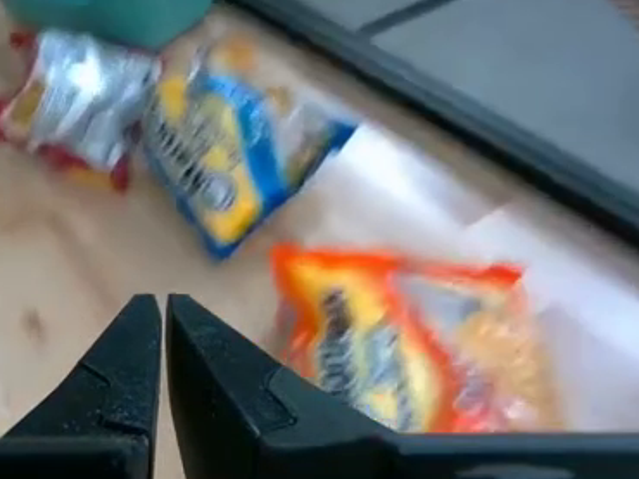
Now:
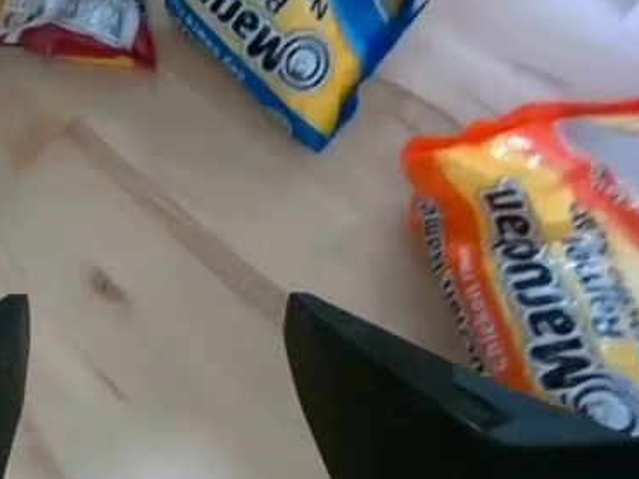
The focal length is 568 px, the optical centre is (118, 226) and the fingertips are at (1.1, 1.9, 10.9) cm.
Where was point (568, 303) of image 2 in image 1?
[350, 368]
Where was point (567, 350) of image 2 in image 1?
[337, 395]
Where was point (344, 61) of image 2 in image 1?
[247, 201]
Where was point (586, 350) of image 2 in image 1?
[350, 396]
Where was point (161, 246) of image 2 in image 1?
[86, 305]
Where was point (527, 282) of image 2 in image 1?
[330, 355]
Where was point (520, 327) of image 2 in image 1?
[315, 381]
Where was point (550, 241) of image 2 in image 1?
[355, 332]
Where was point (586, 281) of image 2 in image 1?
[370, 358]
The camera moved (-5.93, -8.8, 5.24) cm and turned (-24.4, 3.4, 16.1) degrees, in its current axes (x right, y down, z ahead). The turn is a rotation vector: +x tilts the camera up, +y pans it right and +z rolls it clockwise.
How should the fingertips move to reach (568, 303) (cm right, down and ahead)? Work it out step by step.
Same point in image 1: (350, 368)
Lens distortion: small
With the camera's turn undone = (350, 368) rotated by (24.4, -3.4, -16.1) degrees = (309, 60)
Disparity in x = 309 − 568 = -259 px
Pixels from centre = 309 − 118 = 191 px
Depth = (focal length × move right − pixels from centre × move ahead) / disparity = (568 × (-5.93) − 191 × 5.24) / (-259) = (-3368.24 − 1000.84) / (-259) = -4369.08 / (-259) = 16.9 cm
Right of the camera ≈ 13.6 cm
Down from the camera ≈ 2.3 cm
Offset = (right, down, depth) − fingertips = (13.6, 2.3, 16.9) − (1.1, 1.9, 10.9) = (12.5, 0.4, 6.0) cm
Between the fingers? no
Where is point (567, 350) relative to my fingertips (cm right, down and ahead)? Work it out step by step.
Same point in image 1: (337, 395)
Lens distortion: small
With the camera's turn undone = (337, 395) rotated by (24.4, -3.4, -16.1) degrees = (300, 90)
Disparity in x = 300 − 567 = -267 px
Pixels from centre = 300 − 118 = 182 px
Depth = (focal length × move right − pixels from centre × move ahead) / disparity = (568 × (-5.93) − 182 × 5.24) / (-267) = (-3368.24 − 953.68) / (-267) = -4321.92 / (-267) = 16.2 cm
Right of the camera ≈ 13.0 cm
Down from the camera ≈ 3.6 cm
Offset = (right, down, depth) − fingertips = (13.0, 3.6, 16.2) − (1.1, 1.9, 10.9) = (11.9, 1.7, 5.3) cm
Between the fingers? no
